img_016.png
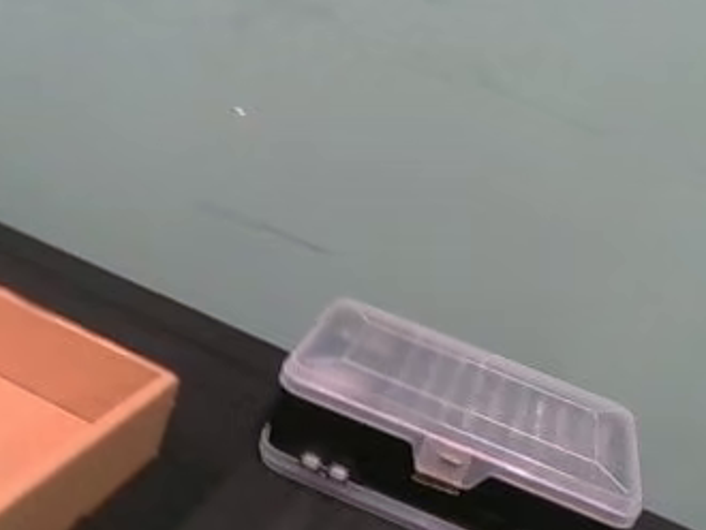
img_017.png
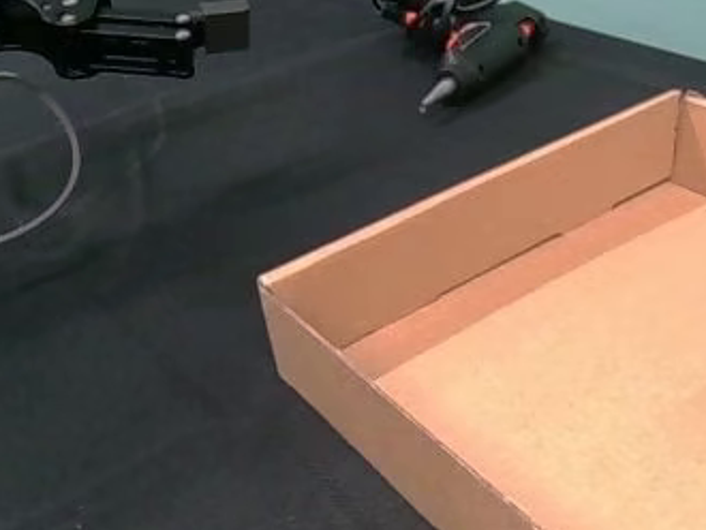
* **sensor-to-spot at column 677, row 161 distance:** 37.0cm
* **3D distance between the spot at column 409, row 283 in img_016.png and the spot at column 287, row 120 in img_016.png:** 17.2cm
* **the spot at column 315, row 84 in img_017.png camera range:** 51.5cm
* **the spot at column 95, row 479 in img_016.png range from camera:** 29.6cm
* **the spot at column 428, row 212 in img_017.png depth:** 30.0cm
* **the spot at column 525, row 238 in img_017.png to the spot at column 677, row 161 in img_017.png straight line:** 8.7cm
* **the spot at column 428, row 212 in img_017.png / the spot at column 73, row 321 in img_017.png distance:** 14.8cm
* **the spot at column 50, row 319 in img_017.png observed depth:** 33.6cm
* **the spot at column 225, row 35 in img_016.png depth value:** 71.4cm
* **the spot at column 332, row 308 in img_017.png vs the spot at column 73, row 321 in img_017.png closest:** The spot at column 332, row 308 in img_017.png
